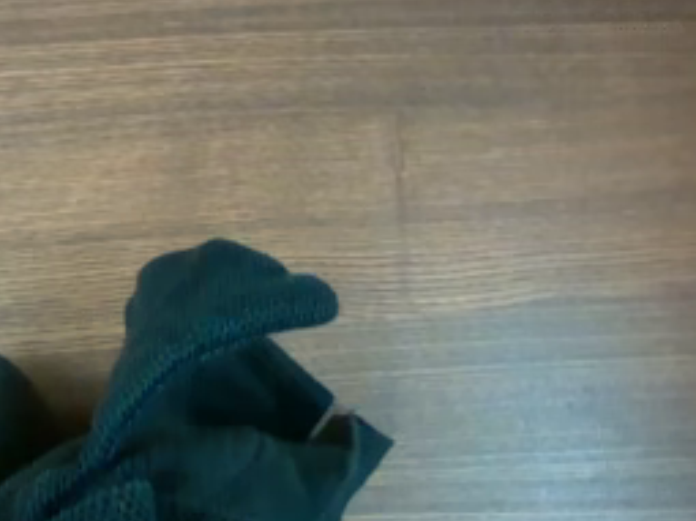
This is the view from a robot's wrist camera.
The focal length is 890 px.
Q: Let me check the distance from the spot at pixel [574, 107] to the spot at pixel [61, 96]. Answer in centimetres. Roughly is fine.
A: about 26 cm
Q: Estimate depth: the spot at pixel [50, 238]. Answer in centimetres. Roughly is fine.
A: about 41 cm
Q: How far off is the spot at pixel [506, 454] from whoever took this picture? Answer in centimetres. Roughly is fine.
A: about 45 cm
